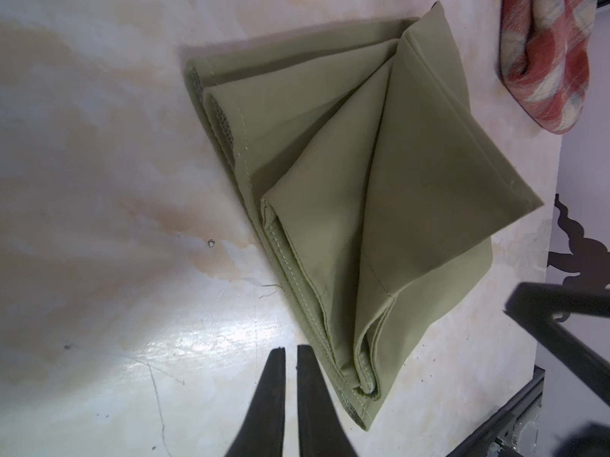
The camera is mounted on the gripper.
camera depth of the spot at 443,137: 13.7 cm.
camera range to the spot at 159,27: 10.2 cm.
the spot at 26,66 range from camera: 7.9 cm.
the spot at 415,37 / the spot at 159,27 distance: 14.0 cm.
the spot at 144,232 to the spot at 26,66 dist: 6.6 cm.
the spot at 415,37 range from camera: 15.4 cm.
